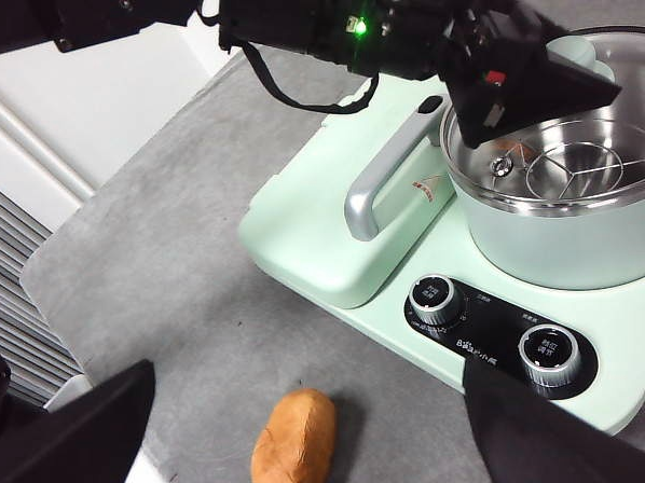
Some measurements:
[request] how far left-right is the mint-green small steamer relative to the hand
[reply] 5.8 in to the right, approximately.
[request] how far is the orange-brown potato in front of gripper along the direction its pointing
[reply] 7.0 in or so.
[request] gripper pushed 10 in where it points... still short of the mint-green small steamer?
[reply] No.
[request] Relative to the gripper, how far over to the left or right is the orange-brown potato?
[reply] About 0.4 in to the left, I think.
